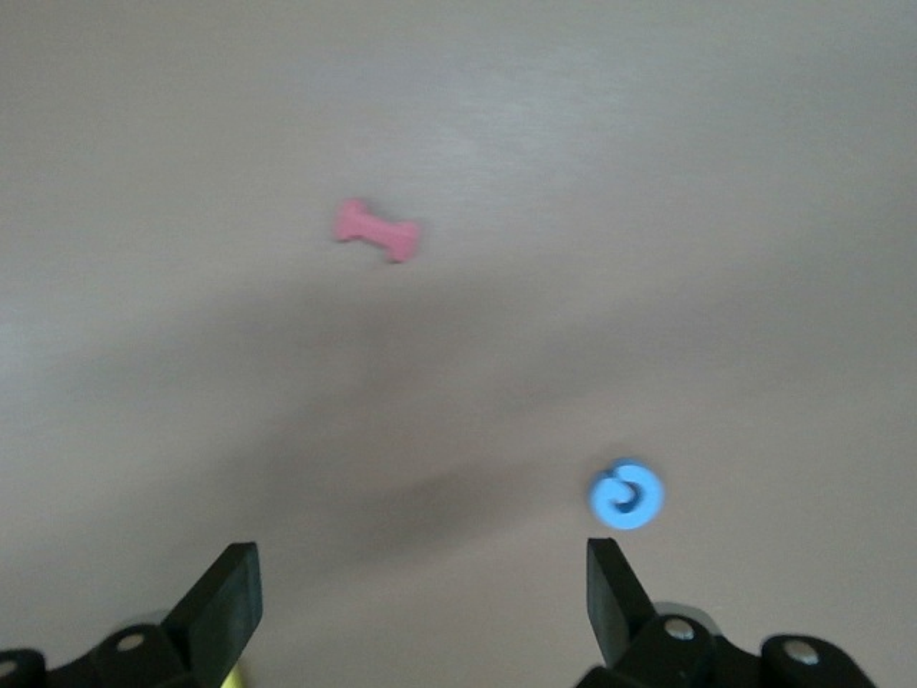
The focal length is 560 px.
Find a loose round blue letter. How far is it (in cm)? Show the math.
Location: (625, 495)
Endpoints: (599, 521), (650, 470)
Span in pixels = sqrt((650 - 599)^2 + (521 - 470)^2) = 72 px
Real span: about 3.4 cm
Distance = focal length * real span / span in pixels = 560 * 3.4 / 72 = 26.4 cm
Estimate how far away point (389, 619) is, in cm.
27.3
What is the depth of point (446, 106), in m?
0.227
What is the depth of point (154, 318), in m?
0.238
